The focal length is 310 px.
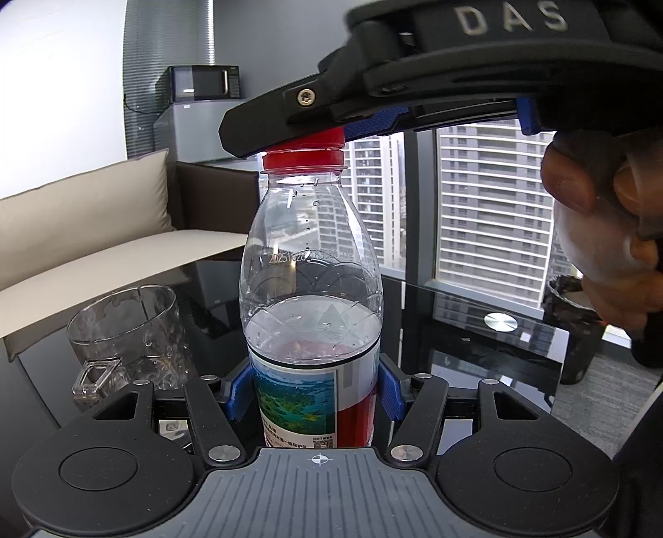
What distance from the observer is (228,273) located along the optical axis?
0.495m

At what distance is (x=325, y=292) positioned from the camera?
94 mm

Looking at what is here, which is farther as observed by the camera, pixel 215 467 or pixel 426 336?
pixel 426 336

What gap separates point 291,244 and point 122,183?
53.09 inches

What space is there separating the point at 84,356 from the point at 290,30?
180.9cm

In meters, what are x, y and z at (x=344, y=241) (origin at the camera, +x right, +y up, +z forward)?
(0.008, 0.015, 0.094)

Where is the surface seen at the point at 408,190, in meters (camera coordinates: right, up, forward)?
(0.379, 0.424, 1.246)

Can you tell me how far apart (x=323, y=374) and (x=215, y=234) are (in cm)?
108.9

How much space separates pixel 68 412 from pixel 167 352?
16.8cm

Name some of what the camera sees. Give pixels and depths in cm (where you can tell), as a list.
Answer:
- black glass table (477,344)
- bin (577,326): 72.7 cm
- empty clear glass mug (124,330)
- clear plastic bottle (311,265)

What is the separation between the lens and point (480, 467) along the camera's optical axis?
2.05 inches

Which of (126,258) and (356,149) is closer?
(126,258)

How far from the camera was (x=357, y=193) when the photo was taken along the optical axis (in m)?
1.514

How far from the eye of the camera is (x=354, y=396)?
4.35 inches

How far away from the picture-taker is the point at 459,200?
1.271 m

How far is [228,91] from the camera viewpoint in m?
1.575

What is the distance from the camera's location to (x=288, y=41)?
129.4 cm

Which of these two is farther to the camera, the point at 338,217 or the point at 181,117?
the point at 181,117
